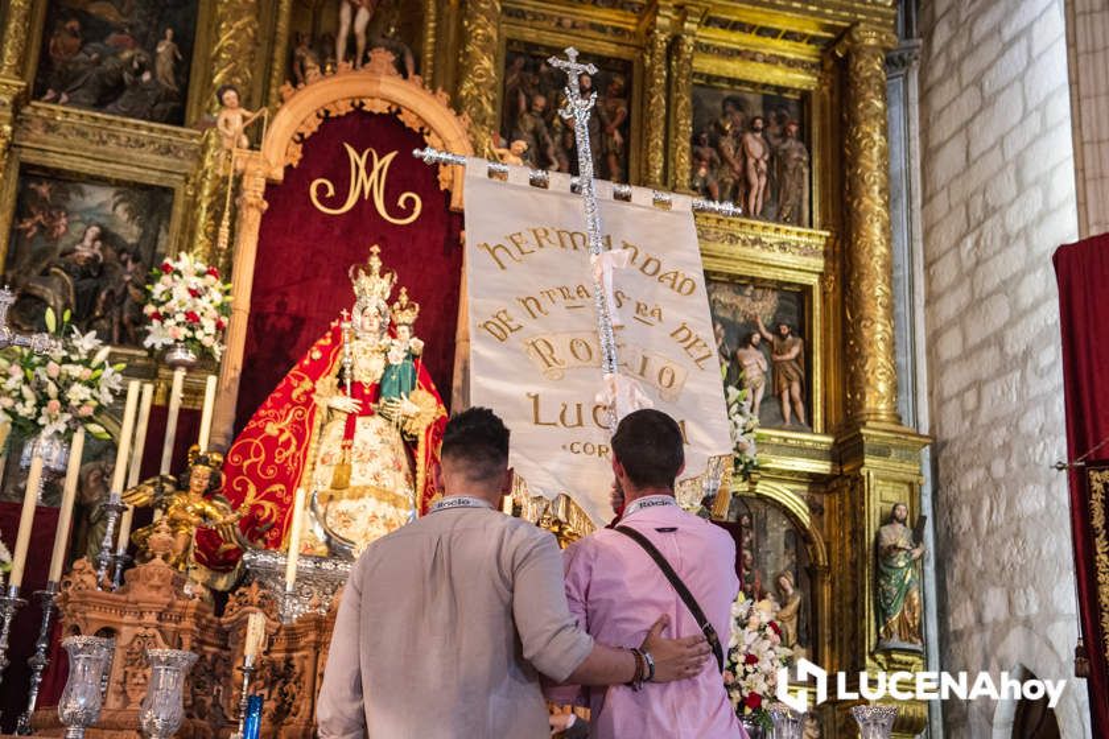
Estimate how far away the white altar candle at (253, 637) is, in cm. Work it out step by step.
Endpoints: (258, 610), (252, 658)
Physical span ~ 18.6 cm
Span in the image = sqrt((258 - 252)**2 + (658 - 610)**2) = 48 px
Focal length ~ 1280 px
Distance from the camera = focal length * physical span / span in the image = 1280 * 18.6 / 48 = 496.0 cm
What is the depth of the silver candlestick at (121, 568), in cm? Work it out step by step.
Endpoints: (120, 553), (117, 589)
Physical span ~ 15.8 cm
Span in the image = sqrt((120 - 117)**2 + (589 - 553)**2) = 36 px
Distance from the camera = focal length * physical span / span in the image = 1280 * 15.8 / 36 = 561.8 cm
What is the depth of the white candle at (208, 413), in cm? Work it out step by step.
Endpoints: (212, 374), (202, 451)
Physical span ~ 37.0 cm
Span in the image = sqrt((212 - 202)**2 + (451 - 374)**2) = 78 px
Distance from the camera = focal length * physical span / span in the image = 1280 * 37.0 / 78 = 607.2 cm
